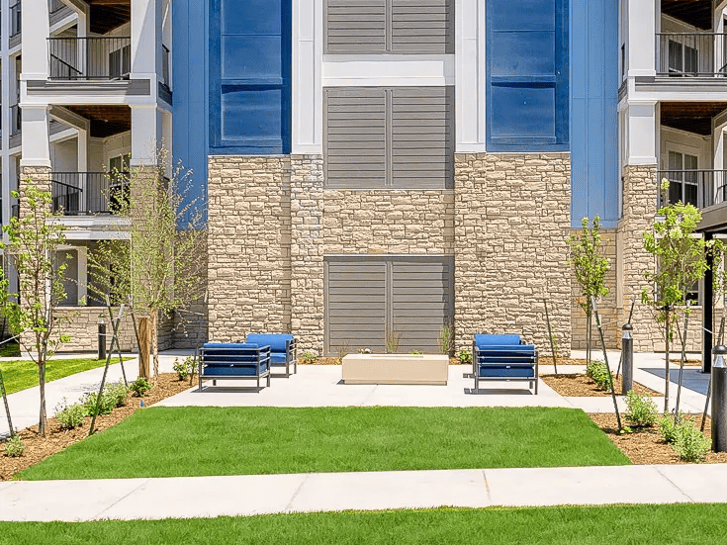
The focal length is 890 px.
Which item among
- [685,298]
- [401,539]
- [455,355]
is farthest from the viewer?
[455,355]

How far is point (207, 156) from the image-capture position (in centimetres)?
2708

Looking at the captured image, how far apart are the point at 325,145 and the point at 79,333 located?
31.2 feet

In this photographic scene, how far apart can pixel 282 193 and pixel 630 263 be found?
33.9 ft

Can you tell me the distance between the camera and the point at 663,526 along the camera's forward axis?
24.0ft

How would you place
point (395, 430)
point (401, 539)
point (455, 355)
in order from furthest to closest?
point (455, 355) > point (395, 430) > point (401, 539)

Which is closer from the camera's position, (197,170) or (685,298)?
(685,298)

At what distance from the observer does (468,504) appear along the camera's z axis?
322 inches

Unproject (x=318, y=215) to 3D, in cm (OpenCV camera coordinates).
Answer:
(-128, -167, 2574)

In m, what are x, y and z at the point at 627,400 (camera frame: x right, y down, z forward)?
(4.22, 2.02, 14.06)

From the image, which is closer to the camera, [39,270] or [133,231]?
[39,270]

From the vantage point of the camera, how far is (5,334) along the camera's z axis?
104 ft

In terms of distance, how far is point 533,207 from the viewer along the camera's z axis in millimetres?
25185

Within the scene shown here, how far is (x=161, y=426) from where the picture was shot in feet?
42.7

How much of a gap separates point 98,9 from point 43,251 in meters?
19.8

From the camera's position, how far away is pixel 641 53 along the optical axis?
2551 cm

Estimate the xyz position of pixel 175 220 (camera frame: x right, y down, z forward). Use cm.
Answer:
(-521, -148, 2509)

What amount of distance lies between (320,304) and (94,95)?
9.21m

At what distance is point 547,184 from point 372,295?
5.93m

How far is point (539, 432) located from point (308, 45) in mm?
16499

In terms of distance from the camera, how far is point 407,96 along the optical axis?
2570cm

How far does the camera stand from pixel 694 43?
94.3ft

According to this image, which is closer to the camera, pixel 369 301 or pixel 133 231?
pixel 133 231
